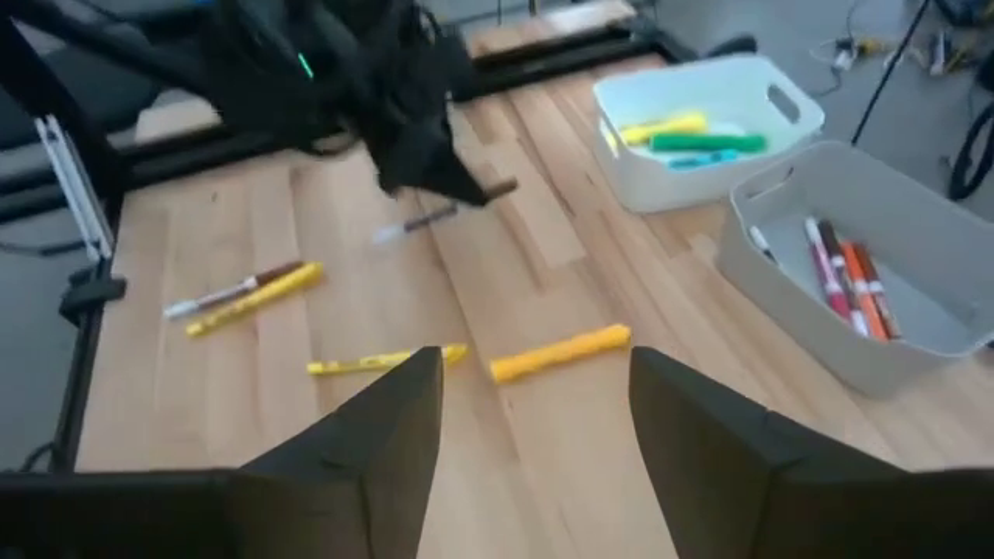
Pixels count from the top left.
* **forward end effector travel left to the yellow marker near (x=302, y=278):** 14 inches.
* **the yellow marker near (x=302, y=278) lateral offset relative to the gripper:** Left 8 inches.
